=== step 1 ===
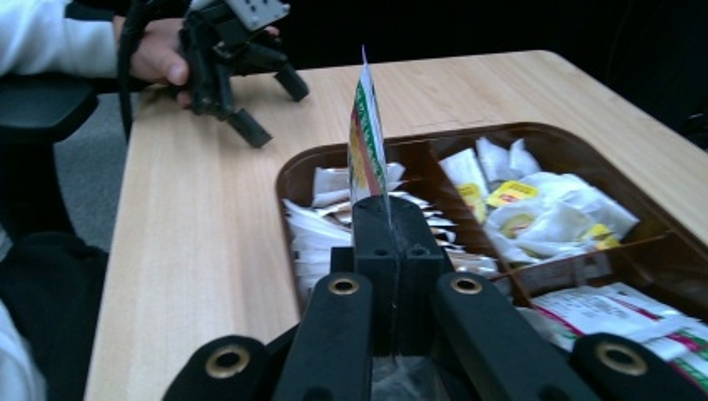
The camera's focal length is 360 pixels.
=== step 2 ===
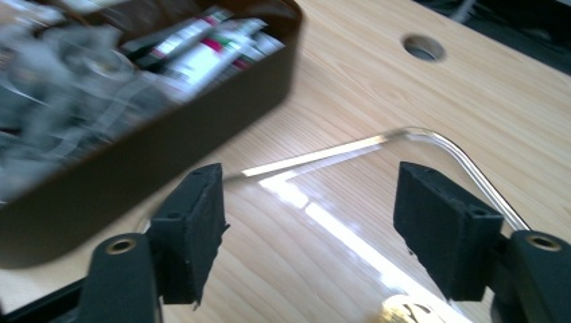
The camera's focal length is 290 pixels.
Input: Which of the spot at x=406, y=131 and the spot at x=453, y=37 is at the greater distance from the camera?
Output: The spot at x=453, y=37
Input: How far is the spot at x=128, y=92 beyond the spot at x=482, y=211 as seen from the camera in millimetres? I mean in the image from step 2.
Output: 96 mm
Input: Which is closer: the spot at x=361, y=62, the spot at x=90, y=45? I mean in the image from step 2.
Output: The spot at x=90, y=45
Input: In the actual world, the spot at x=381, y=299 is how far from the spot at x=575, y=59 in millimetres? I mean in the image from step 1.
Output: 1658 mm
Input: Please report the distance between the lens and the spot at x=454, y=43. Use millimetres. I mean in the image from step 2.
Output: 337 mm
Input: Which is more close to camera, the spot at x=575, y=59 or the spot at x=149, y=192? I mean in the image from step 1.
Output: The spot at x=149, y=192
